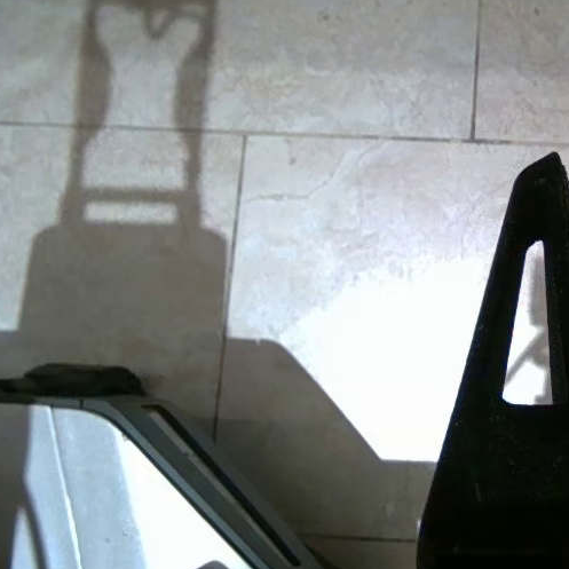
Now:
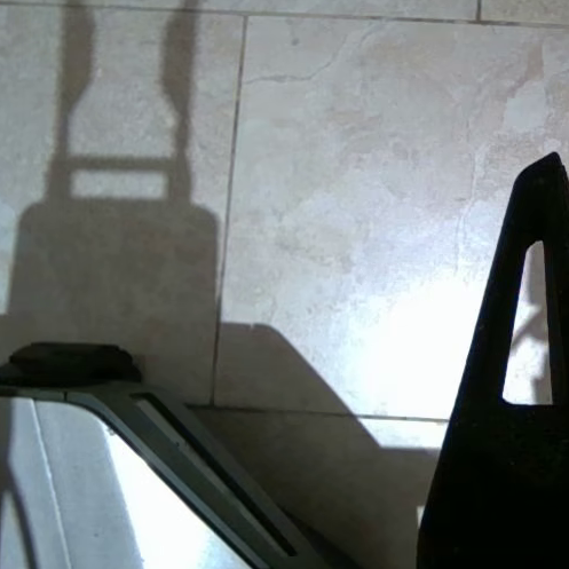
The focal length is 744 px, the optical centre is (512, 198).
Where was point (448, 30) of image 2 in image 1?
[442, 149]
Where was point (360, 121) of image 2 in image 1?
[356, 240]
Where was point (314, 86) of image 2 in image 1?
[311, 205]
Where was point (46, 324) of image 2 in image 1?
hidden
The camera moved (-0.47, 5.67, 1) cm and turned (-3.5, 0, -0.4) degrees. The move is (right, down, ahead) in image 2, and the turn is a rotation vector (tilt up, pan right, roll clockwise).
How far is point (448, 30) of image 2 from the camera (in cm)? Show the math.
In image 1: (442, 149)
Lens distortion: small
Without the rotation = (442, 149) rotated by (3.5, 0, 0.4) degrees = (442, 103)
Parallax in y = 103 - 30 = 73 px
Pixels from centre = 103 - 198 = -95 px
Depth = (focal length * move down - pixels from centre * move ahead) / parallax = (744 * 5.67 - (-95) * 1) / 73 = (4218.48 - (-95)) / 73 = 4313.48 / 73 = 59.1 cm
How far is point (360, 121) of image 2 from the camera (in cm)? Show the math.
In image 1: (356, 240)
Lens distortion: small
Without the rotation = (356, 240) rotated by (3.5, 0, 0.4) degrees = (356, 193)
Parallax in y = 193 - 121 = 72 px
Pixels from centre = 193 - 198 = -5 px
Depth = (focal length * move down - pixels from centre * move ahead) / parallax = (744 * 5.67 - (-5) * 1) / 72 = (4218.48 - (-5)) / 72 = 4223.48 / 72 = 58.7 cm
